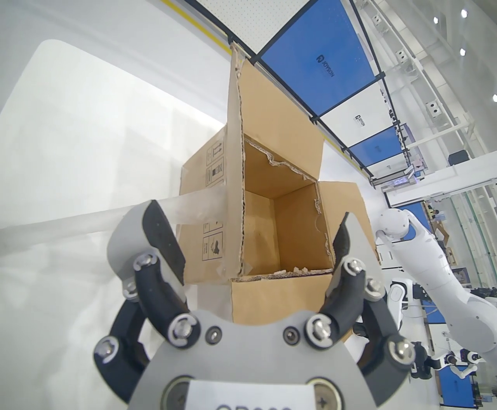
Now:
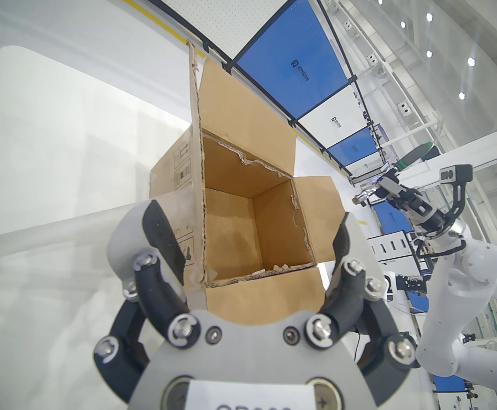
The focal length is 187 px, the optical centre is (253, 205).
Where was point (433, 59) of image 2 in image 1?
[467, 57]
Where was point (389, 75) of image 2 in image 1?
[418, 73]
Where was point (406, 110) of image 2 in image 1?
[435, 110]
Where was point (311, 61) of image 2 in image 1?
[338, 56]
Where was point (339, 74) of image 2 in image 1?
[366, 70]
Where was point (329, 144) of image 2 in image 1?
[351, 143]
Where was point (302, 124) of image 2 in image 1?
[324, 122]
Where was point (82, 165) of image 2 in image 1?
[121, 161]
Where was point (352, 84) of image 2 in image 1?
[380, 81]
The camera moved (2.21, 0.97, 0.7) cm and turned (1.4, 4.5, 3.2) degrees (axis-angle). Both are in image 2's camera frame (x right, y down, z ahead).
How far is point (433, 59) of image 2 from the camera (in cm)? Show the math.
Match in image 1: (467, 57)
Lens distortion: too large to triangulate
Depth by eye ≈ 495.0 cm
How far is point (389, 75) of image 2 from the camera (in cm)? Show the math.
Match in image 1: (418, 73)
Lens distortion: too large to triangulate
Depth by eye ≈ 521.4 cm
